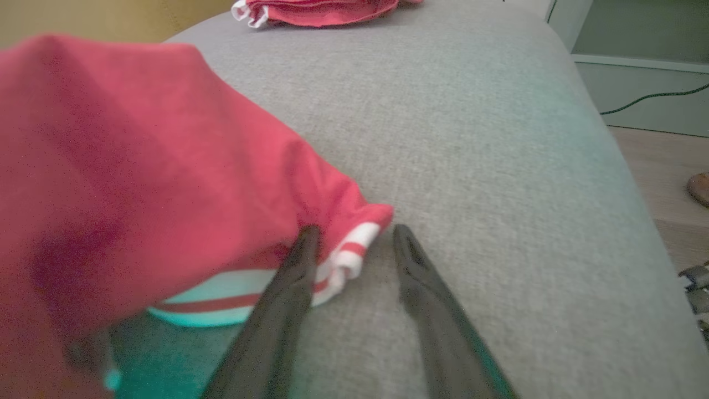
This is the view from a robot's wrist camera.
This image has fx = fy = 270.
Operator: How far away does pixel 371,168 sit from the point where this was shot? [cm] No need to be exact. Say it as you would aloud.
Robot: twelve centimetres
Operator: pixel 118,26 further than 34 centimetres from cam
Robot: yes
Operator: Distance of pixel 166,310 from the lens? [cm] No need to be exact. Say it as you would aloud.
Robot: eight centimetres
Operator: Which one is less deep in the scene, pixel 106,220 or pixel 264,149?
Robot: pixel 106,220
